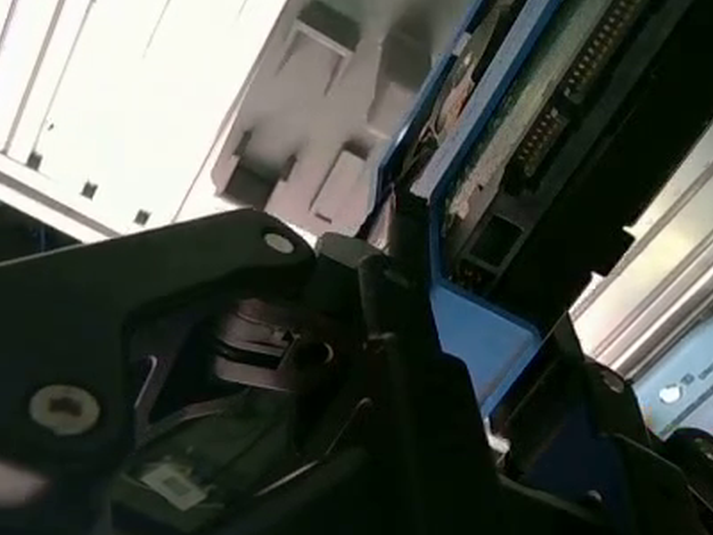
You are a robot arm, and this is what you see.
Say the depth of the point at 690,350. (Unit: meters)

0.511 m.

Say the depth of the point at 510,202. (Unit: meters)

0.128 m.

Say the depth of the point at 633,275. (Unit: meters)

0.529 m.

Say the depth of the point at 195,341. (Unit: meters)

0.106 m.

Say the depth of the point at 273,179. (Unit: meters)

0.499 m.

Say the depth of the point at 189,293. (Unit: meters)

0.096 m.

